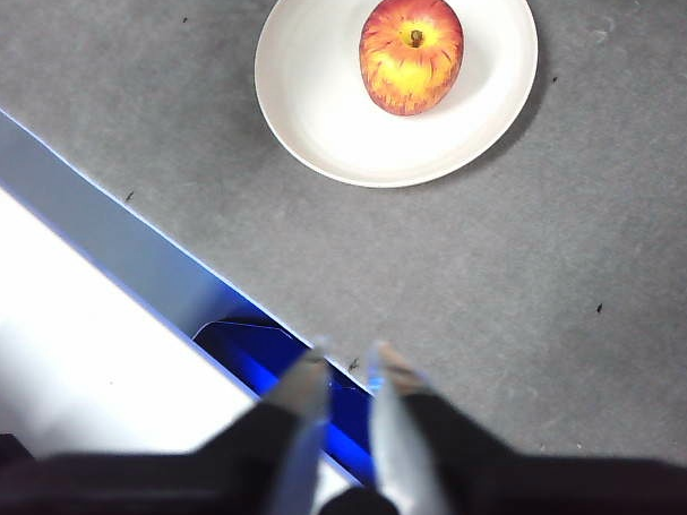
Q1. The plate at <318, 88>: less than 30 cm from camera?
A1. no

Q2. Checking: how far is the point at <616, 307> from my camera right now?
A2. 32.3 cm

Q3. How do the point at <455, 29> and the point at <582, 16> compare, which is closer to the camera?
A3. the point at <455, 29>

